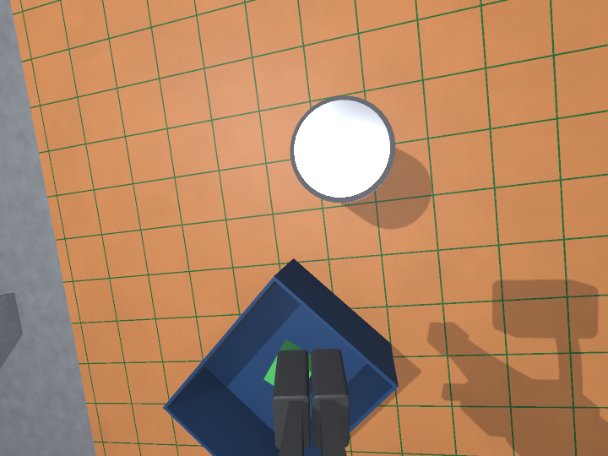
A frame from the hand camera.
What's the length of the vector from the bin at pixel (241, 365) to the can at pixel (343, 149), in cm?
About 28.3cm
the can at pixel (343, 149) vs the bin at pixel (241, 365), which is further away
The bin
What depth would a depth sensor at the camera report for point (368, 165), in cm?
About 21.1cm
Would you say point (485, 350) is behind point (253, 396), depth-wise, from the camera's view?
No
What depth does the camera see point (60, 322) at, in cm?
About 135.7cm
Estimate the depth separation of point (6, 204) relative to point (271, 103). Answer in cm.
About 101.8cm
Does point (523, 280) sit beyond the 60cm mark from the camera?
No
